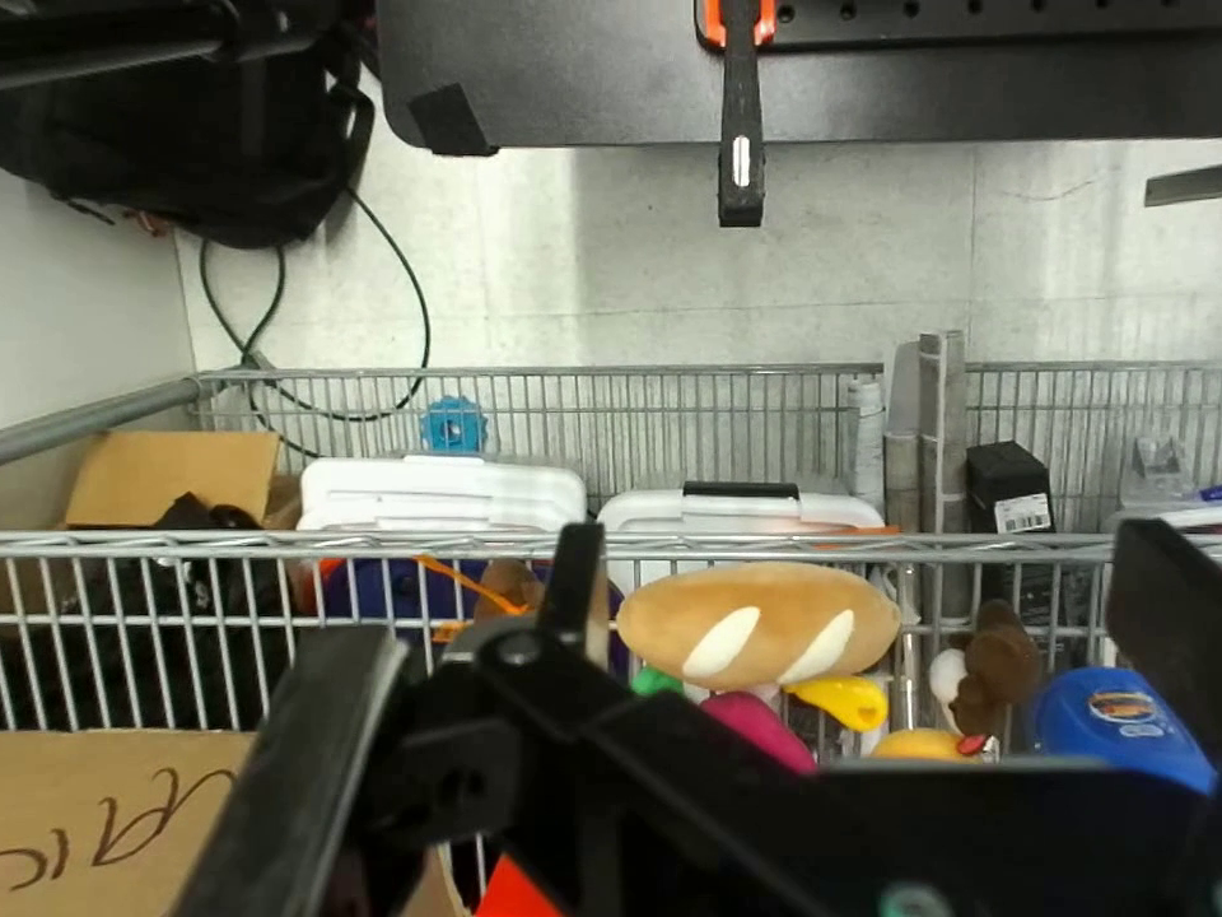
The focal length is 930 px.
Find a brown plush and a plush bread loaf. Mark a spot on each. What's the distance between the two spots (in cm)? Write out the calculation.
Brown plush: at (997, 662), depth ≈ 45.7 cm
Plush bread loaf: at (761, 624), depth ≈ 44.8 cm
Gap in the image plane ≈ 11.8 cm
Depth gap = 45.7 − 44.8 = 0.9 cm
Straight-line distance = √(gap in the image plane² + depth gap²) = √(11.8² + 0.9²) = 11.8 cm
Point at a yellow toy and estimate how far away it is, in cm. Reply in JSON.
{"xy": [844, 701], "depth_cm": 49.5}
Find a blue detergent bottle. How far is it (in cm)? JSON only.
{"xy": [1124, 726], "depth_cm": 44.2}
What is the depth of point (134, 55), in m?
0.28
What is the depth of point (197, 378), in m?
1.11
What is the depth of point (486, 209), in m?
1.17
